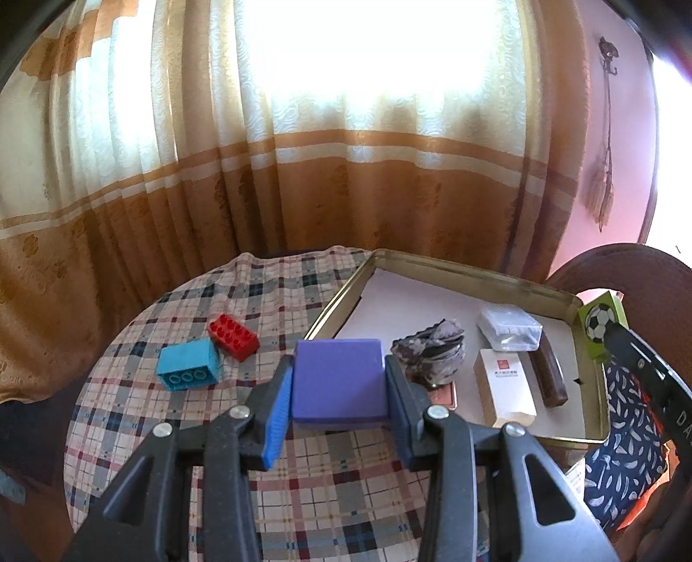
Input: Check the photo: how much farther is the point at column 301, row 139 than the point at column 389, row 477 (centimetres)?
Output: 30 centimeters farther.
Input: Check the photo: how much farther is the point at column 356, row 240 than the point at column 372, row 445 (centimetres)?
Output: 38 centimeters farther.
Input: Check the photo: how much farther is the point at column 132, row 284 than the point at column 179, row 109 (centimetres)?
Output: 51 centimeters farther.
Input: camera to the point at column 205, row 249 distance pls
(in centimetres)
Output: It's roughly 67 centimeters from the lens.
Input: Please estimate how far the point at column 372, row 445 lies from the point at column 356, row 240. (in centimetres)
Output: Looks like 45 centimeters.
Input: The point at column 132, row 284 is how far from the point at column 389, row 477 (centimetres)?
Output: That's roughly 126 centimeters.
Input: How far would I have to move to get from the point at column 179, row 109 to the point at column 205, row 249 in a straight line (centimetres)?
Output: approx 40 centimeters
